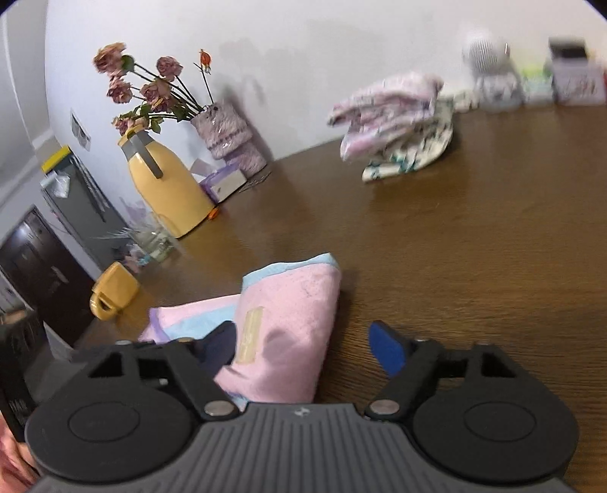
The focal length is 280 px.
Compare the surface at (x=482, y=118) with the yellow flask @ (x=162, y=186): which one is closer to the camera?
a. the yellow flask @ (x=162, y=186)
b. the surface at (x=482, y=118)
b
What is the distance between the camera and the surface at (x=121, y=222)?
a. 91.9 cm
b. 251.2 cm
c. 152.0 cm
b
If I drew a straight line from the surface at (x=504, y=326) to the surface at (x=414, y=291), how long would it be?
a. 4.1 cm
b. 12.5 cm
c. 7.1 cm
c
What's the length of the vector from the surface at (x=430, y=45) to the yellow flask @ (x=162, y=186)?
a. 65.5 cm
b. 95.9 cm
a
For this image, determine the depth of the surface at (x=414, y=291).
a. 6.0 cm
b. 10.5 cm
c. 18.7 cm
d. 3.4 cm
c
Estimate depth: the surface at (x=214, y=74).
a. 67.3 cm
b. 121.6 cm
a
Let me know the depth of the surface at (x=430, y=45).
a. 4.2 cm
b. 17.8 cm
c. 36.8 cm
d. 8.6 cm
c
